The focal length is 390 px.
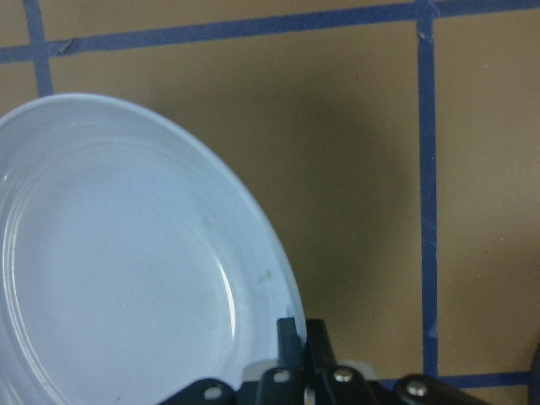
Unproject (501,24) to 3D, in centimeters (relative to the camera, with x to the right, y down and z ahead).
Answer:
(13.6, -10.5, 23.0)

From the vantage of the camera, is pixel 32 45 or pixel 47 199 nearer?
pixel 47 199

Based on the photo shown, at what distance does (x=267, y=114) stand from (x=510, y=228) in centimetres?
16.9

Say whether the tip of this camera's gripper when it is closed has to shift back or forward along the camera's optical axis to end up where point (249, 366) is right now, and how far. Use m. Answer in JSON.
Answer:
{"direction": "back", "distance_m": 0.019}

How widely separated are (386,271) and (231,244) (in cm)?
12.4

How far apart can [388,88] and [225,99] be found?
10.0cm

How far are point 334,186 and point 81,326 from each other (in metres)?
0.162

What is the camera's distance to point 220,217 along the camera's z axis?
0.574 feet

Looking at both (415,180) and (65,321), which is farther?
(415,180)

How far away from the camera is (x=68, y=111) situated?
0.167 m

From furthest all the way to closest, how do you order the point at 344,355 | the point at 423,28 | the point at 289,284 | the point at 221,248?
1. the point at 344,355
2. the point at 423,28
3. the point at 221,248
4. the point at 289,284

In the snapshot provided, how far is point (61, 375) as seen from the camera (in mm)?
200

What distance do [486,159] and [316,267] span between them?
12.5 cm

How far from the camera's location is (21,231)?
0.624ft

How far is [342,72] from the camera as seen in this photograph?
9.40 inches

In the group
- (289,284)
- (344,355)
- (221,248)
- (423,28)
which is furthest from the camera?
(344,355)

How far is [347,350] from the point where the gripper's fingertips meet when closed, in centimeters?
12.0

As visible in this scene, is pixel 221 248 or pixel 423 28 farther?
pixel 423 28

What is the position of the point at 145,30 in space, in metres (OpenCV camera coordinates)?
(-0.078, -0.106, 0.241)

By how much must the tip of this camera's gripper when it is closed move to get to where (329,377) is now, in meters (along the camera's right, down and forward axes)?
(0.005, -0.007, -0.047)

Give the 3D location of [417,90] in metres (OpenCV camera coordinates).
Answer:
(0.088, -0.068, 0.238)

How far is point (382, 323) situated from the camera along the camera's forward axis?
0.261 meters

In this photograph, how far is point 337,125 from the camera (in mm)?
244

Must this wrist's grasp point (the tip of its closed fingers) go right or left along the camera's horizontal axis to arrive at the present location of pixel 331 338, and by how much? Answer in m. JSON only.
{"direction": "right", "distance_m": 0.028}

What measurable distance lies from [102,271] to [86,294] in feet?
0.050

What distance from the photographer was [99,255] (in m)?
0.186

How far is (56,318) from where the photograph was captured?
19.5 centimetres
